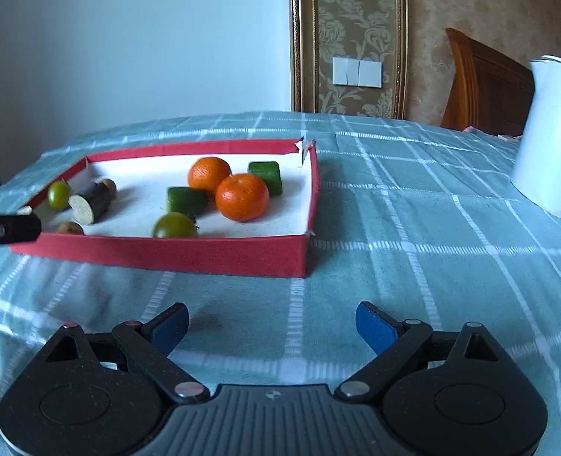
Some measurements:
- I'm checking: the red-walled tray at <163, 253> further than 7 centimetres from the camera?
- Yep
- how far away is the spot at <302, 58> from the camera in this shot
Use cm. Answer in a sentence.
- The spot at <302, 58> has a depth from the camera of 71.4 centimetres.
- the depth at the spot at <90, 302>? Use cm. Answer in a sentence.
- The spot at <90, 302> is at a depth of 15.9 centimetres.
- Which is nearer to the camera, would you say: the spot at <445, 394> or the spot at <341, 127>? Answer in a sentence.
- The nearer to the camera, of the spot at <445, 394> and the spot at <341, 127>, is the spot at <445, 394>.
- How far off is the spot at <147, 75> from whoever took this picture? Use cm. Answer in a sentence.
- The spot at <147, 75> lies at roughly 71.8 centimetres from the camera.
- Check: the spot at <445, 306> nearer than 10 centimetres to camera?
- Nope
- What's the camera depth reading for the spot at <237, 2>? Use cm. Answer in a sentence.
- Seen from the camera, the spot at <237, 2> lies at a depth of 64.6 centimetres.
